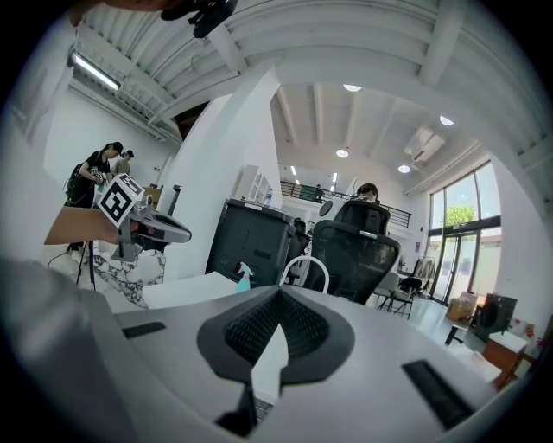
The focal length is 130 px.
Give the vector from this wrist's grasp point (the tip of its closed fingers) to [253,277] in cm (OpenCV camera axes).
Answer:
(-17.3, 34.9, 78.2)

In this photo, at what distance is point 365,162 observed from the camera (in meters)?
5.39

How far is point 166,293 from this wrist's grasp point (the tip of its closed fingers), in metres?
0.64

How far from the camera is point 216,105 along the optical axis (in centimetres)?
133.8

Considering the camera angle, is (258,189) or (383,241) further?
(258,189)

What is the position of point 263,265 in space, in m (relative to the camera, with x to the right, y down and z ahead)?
(-0.109, 0.310, 0.895)

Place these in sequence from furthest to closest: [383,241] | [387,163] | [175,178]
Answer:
[387,163], [175,178], [383,241]

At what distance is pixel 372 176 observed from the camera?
531.3cm

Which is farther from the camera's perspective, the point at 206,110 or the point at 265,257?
the point at 206,110

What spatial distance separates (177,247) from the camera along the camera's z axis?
0.71m

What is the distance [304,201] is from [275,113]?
175.01 inches

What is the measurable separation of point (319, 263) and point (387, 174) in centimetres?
726.6

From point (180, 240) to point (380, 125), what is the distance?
248.23 inches

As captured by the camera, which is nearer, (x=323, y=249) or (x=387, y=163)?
(x=323, y=249)

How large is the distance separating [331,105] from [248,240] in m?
5.82

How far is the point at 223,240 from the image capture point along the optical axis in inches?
37.47

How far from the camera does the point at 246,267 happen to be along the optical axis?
0.66 m

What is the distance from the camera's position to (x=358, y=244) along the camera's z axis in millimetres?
615

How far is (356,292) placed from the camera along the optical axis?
0.58 metres

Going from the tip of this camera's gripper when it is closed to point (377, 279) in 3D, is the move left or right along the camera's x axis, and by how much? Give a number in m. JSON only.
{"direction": "right", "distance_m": 0.577}

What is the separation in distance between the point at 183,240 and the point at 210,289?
52.0 cm

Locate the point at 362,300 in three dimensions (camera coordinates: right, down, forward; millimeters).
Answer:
(505, 476, 635)

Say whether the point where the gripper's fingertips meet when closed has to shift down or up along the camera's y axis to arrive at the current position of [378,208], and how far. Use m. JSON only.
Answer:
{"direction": "up", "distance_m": 0.119}

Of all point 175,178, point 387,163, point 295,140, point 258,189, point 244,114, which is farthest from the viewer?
point 295,140

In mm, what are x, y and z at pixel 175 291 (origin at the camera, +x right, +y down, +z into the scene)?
(-475, 322, 469)

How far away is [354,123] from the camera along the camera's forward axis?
4024 millimetres

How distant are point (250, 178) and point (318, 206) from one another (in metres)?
4.76
